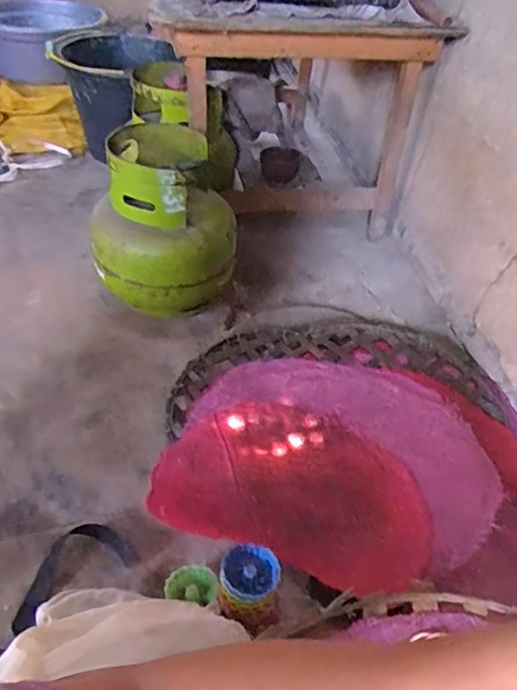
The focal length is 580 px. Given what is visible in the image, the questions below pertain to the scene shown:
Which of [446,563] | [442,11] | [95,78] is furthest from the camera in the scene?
[95,78]

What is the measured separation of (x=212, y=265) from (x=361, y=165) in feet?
2.553

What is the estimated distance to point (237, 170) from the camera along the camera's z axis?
1.265 m

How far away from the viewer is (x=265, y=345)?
100.6 cm

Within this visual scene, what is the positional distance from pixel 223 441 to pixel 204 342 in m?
0.241

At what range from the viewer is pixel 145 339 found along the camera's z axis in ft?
3.208

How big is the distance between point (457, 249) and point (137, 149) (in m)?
0.614

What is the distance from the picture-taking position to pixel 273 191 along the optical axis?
1.249m

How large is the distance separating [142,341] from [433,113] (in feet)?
2.423

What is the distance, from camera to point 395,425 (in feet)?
2.932

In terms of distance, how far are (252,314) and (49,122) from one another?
2.915ft

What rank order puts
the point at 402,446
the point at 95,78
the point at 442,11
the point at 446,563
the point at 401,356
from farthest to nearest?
the point at 95,78 > the point at 442,11 > the point at 401,356 > the point at 402,446 > the point at 446,563

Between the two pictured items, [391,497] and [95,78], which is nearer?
[391,497]

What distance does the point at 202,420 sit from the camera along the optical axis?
859 millimetres

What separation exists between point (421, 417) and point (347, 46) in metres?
0.687

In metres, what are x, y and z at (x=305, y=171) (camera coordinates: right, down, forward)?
(0.099, -0.364, 1.215)

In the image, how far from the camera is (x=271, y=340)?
102.1 cm

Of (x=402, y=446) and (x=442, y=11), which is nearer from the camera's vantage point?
(x=402, y=446)

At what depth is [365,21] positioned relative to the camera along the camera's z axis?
1032mm

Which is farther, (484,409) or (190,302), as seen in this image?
(190,302)

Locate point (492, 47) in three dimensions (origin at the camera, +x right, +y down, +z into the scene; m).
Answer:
(0.404, -0.514, 1.002)

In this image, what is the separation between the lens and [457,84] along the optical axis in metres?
1.088

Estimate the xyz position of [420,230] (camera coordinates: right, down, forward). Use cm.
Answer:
(33.7, -24.0, 120.6)
